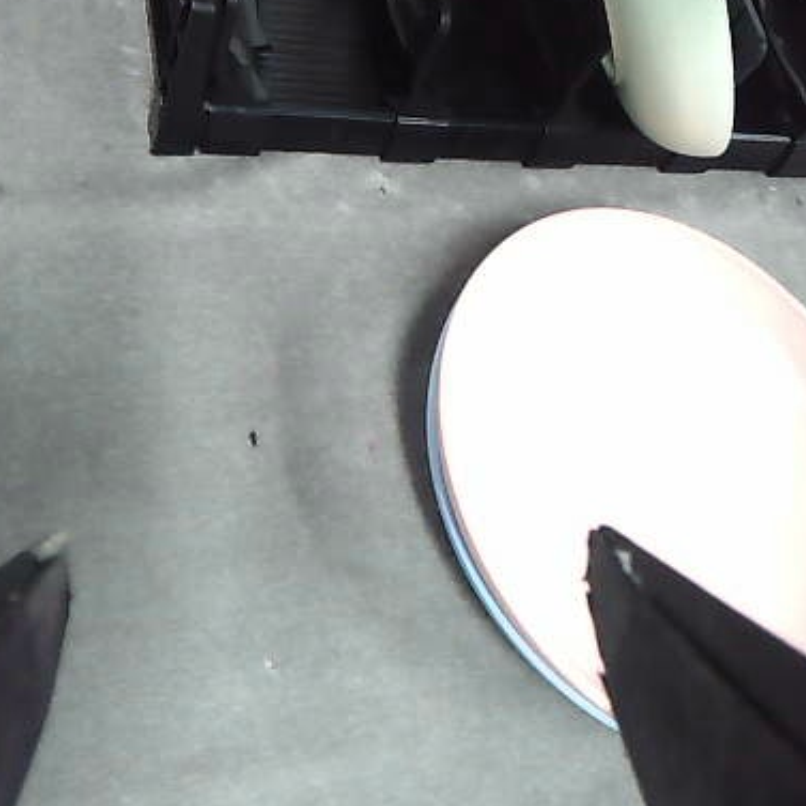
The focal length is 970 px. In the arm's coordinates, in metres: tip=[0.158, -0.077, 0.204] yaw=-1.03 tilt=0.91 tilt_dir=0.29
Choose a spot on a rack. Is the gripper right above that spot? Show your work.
Rack: pixel (315, 26)
Going straight down, the gripper lands at: (139, 742)
Error right in the image ≈ 0.044 m
Error up in the image ≈ 0.271 m
Image right, in the arm's axes = (cos(yaw), sin(yaw)) = (cos(-1.03), sin(-1.03)) = (0.515, -0.857)
Image up, in the arm's axes = (-sin(yaw), cos(yaw)) = (0.857, 0.515)
Move = error right · image right + error up · image up = 0.044 · (0.515, -0.857) + 0.271 · (0.857, 0.515) = (0.255, 0.102) m
New position = tip + move = (0.158, -0.077) + (0.255, 0.102) = (0.413, 0.025) m
Distance to move = √(0.255² + 0.102²) = 0.275 m
Lined up (within 0.02 m)? 0.275 ≥ 0.02, so no
